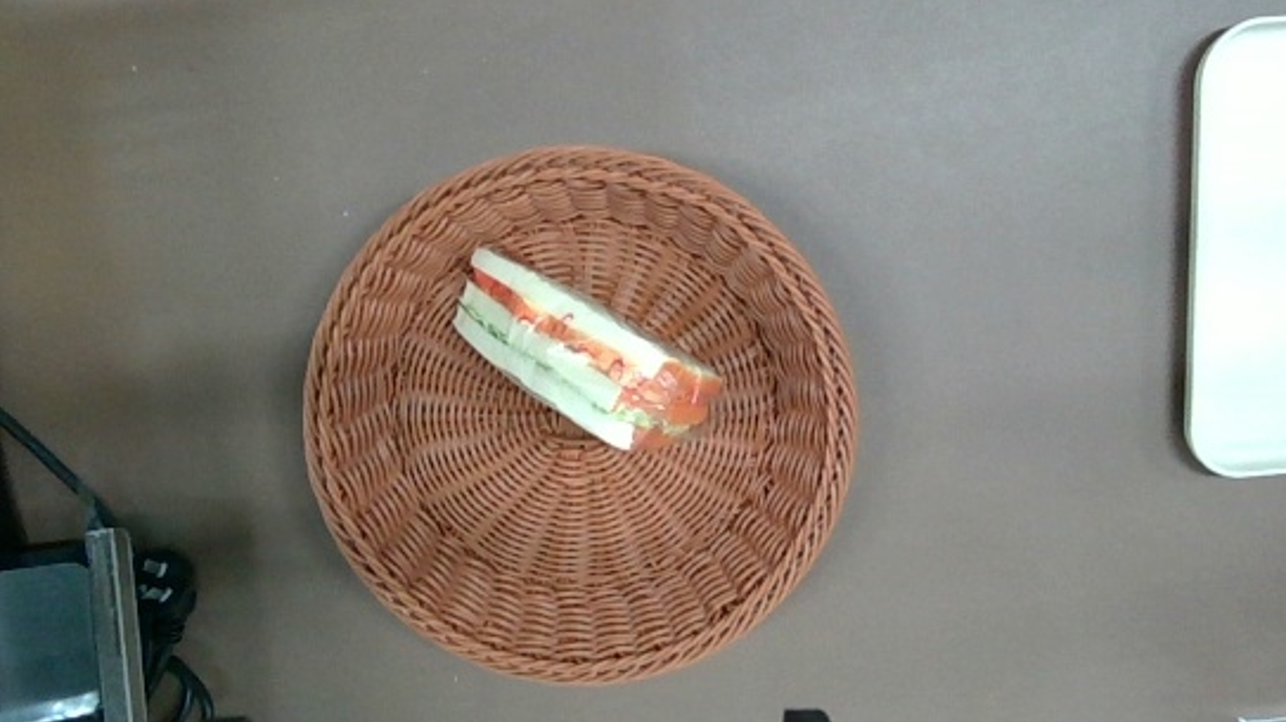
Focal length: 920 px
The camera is 53.2 centimetres above the table.
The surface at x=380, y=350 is 2.7 centimetres above the table.
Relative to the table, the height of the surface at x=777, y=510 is 3.7 centimetres.
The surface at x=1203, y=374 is 0.0 centimetres above the table.
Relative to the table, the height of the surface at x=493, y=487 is 1.6 centimetres.
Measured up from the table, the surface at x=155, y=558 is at 1.9 centimetres.
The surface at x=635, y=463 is 1.6 centimetres above the table.
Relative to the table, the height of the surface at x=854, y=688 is 0.0 centimetres.
